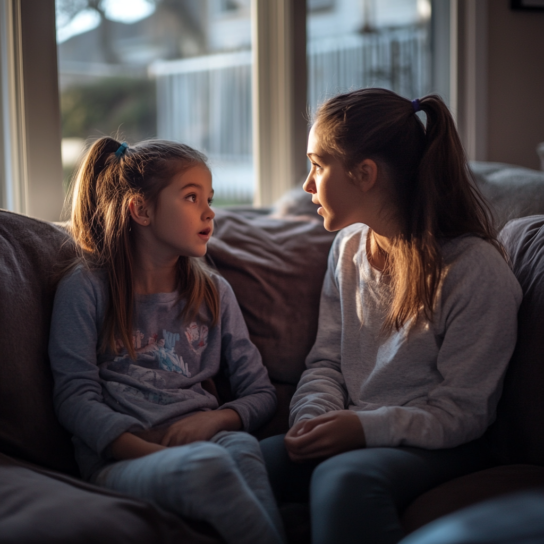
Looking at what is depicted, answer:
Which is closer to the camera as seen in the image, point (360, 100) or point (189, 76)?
point (360, 100)

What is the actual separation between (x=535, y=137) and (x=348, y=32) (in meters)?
0.95

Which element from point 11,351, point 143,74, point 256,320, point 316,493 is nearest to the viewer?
point 316,493

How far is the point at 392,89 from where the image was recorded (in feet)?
8.70

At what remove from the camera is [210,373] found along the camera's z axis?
127 cm

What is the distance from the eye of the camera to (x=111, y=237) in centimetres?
126

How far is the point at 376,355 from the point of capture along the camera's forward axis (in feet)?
3.98

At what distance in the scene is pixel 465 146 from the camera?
251 cm

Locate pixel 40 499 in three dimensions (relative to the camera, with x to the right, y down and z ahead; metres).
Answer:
(-0.36, 0.35, 0.88)

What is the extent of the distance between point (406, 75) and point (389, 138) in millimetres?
1642

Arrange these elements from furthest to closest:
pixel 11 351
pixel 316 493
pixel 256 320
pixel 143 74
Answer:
pixel 143 74 → pixel 256 320 → pixel 11 351 → pixel 316 493

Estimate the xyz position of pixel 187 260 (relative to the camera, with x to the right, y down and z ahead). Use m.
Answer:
(-0.20, -0.03, 1.33)

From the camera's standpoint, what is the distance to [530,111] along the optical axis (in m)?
2.55

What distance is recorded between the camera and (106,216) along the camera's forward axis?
1274mm

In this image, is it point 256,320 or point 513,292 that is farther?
point 256,320

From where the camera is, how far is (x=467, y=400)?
106 centimetres

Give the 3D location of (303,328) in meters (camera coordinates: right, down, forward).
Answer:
(0.08, 0.14, 1.42)

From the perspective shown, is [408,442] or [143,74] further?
[143,74]

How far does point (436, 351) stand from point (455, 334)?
0.21ft

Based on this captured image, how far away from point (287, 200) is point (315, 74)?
2.81 ft

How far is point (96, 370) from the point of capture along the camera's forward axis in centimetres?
115

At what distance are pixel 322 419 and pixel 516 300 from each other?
1.45ft

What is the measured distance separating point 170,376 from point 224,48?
5.08 feet
